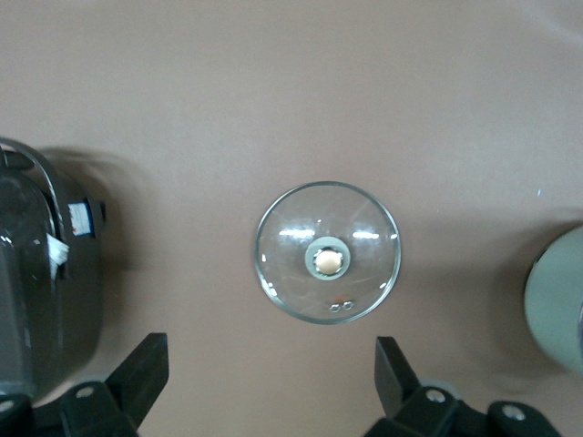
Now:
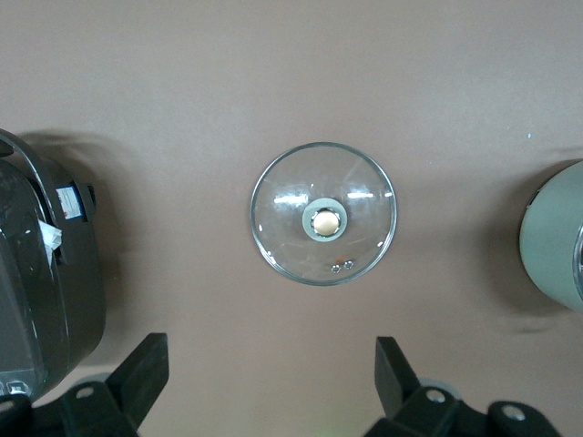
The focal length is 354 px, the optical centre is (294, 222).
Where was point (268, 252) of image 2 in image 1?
[269, 284]
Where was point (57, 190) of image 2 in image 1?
[70, 206]
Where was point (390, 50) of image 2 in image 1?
[405, 99]
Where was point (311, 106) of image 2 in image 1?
[323, 146]
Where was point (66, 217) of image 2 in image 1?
[75, 232]
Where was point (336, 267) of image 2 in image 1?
[335, 306]
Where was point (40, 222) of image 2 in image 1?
[48, 236]
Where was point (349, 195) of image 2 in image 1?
[354, 235]
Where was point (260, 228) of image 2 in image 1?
[264, 258]
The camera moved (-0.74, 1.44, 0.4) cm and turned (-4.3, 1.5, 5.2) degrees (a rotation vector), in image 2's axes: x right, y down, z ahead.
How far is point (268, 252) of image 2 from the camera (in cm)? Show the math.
In image 1: (269, 284)
Lens distortion: small
With the camera's turn undone = (269, 284) rotated by (4.3, -1.5, -5.2) degrees = (264, 259)
Shift in y = 259 − 252 = 7 px, too small to triangulate
Estimated depth ≈ 59.9 cm
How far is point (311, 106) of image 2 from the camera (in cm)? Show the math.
In image 1: (323, 146)
Lens distortion: small
With the camera's turn undone = (323, 146) rotated by (4.3, -1.5, -5.2) degrees = (306, 116)
Shift in y = 116 − 106 = 10 px
Pixels from centre = 116 − 222 = -106 px
Depth = (focal length × move down − pixels from centre × move ahead) / shift = (354 × 1.44 − (-106) × 0.4) / 10 = (509.76 − (-42.4)) / 10 = 552.16 / 10 = 55.2 cm
